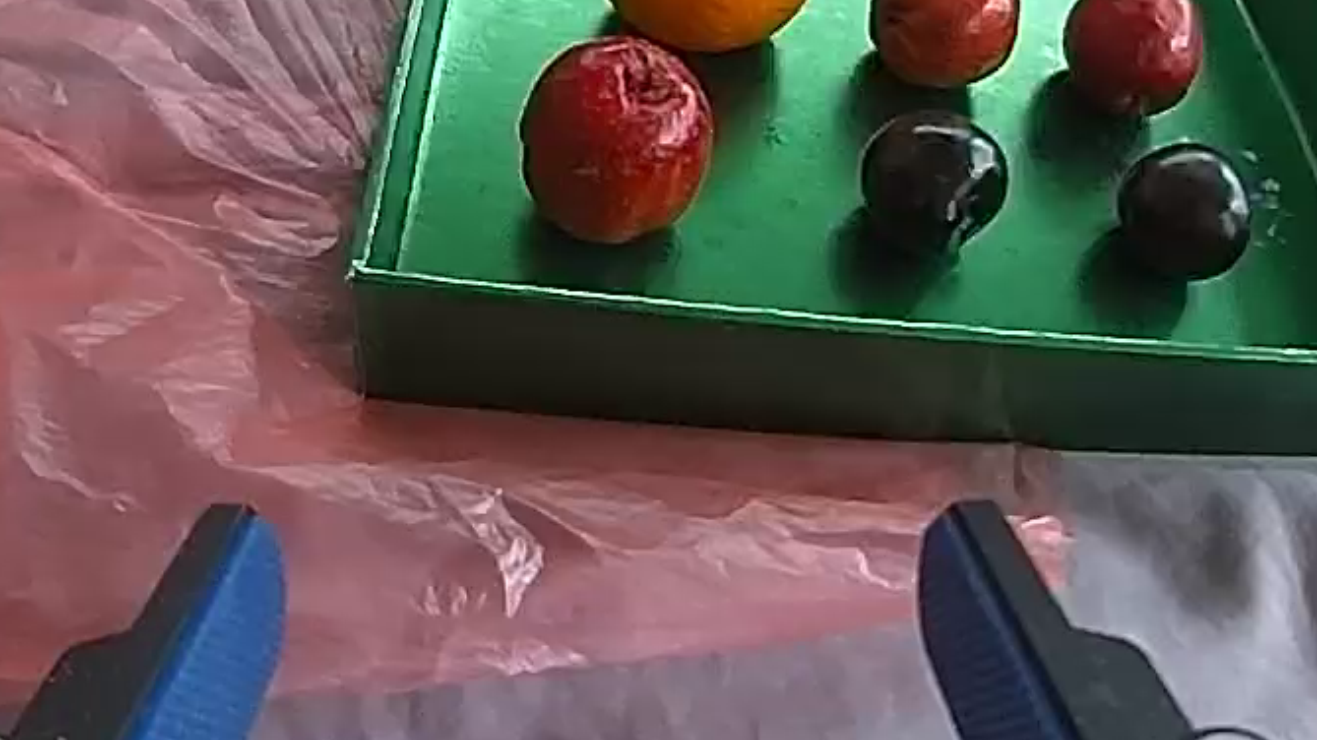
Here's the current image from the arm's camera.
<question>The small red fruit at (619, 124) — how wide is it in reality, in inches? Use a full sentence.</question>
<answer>The breadth of the small red fruit at (619, 124) is about 1.3 inches.</answer>
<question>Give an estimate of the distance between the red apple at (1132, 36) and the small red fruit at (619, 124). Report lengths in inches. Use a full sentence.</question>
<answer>The red apple at (1132, 36) and the small red fruit at (619, 124) are 4.9 inches apart.</answer>
